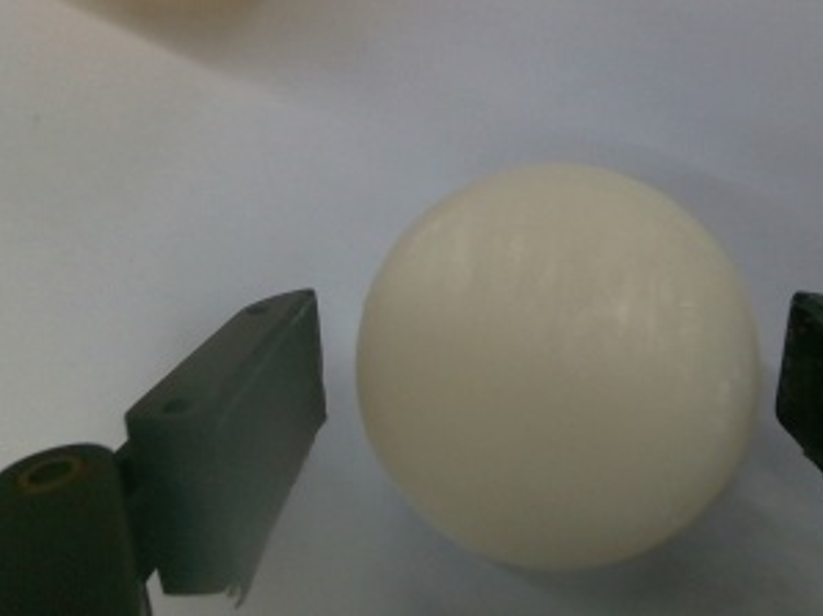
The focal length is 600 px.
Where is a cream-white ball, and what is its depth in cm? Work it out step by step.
Position in the image: (559, 343)
Opposite edges: (357, 367), (758, 367)
Apparent span = 758 − 357 = 401 px
Real span ≈ 6.5 cm
Distance = focal length × real span ÷ apparent span = 600 × 6.5 ÷ 401 = 9.7 cm
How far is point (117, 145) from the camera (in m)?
0.15
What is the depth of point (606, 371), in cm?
8.9
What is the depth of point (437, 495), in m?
0.09
